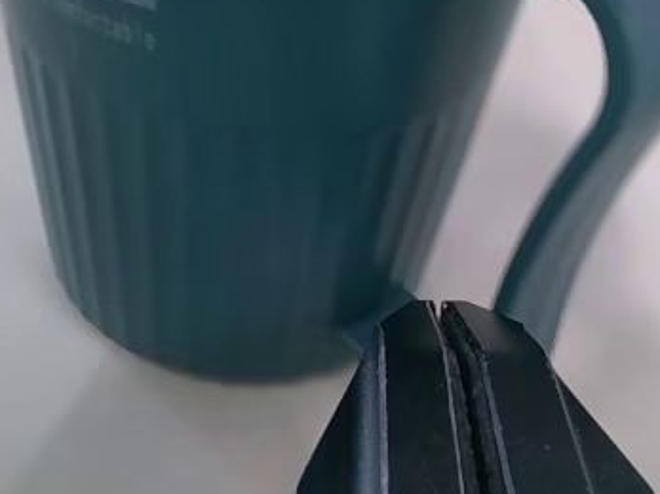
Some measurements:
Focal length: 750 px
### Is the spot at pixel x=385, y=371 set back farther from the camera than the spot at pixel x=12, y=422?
No

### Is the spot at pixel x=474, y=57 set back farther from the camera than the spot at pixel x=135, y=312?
No

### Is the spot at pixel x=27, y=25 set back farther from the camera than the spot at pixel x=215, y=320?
No

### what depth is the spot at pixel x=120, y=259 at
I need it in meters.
0.116 meters

